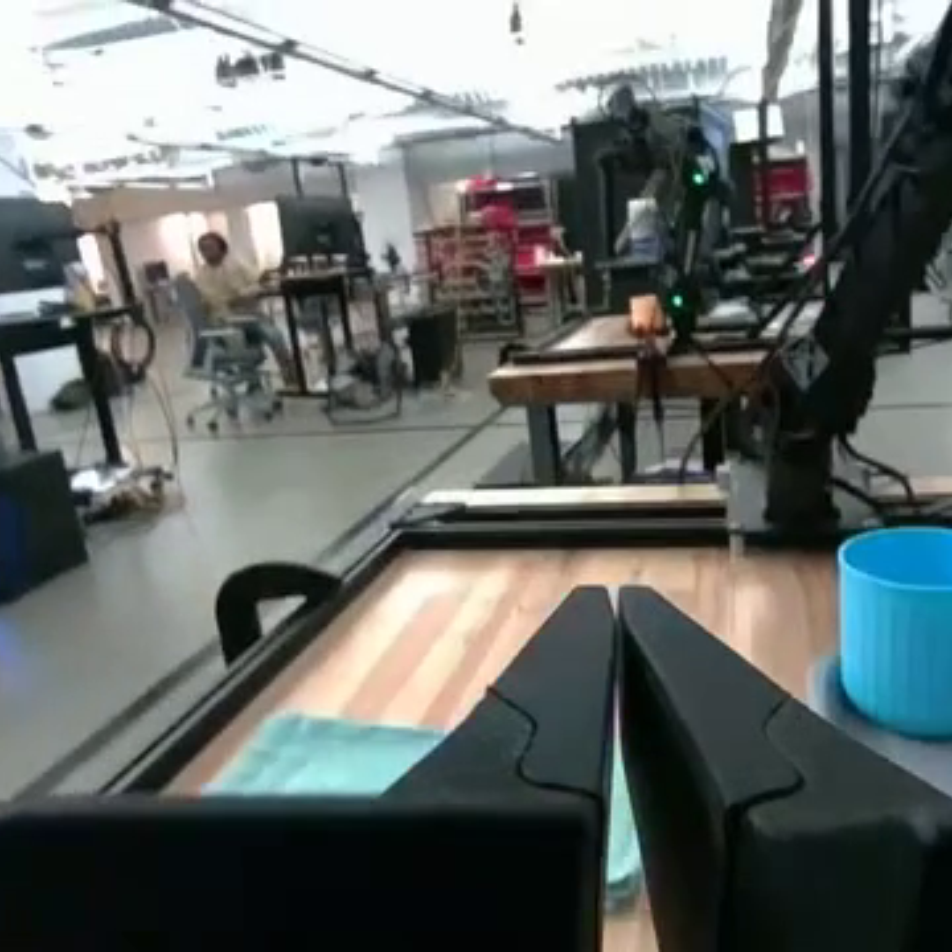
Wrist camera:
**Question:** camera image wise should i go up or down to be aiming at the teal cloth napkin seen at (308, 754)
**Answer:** Down, in the camera frame.

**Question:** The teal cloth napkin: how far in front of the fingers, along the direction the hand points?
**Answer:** Around 31.4 cm to go.

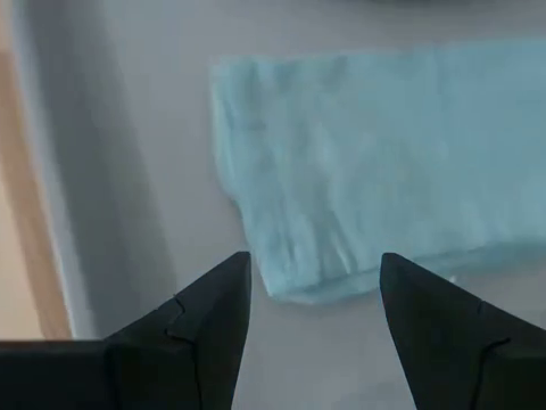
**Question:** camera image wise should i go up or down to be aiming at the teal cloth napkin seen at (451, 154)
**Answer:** Up, in the camera frame.

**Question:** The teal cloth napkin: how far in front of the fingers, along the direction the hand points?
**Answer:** Around 9.6 cm to go.

